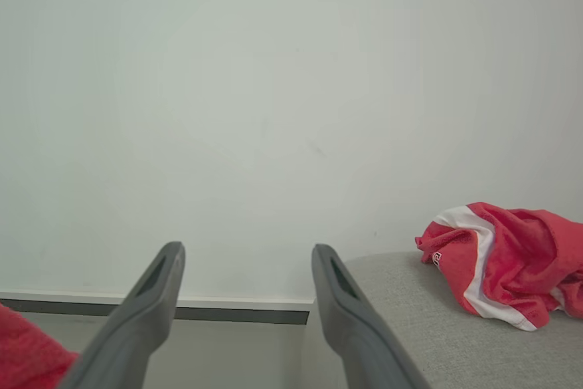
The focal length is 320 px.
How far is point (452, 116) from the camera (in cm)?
59.0
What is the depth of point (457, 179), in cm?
63.9
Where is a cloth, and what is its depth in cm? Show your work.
Position in the image: (528, 263)
Endpoints: (522, 329), (536, 210)
Span in pixels = sqrt((536 - 522)^2 + (329 - 210)^2) = 120 px
Physical span ≈ 11.1 cm
Distance from the camera = focal length * physical span / span in pixels = 320 * 11.1 / 120 = 29.6 cm
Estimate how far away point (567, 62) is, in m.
0.536
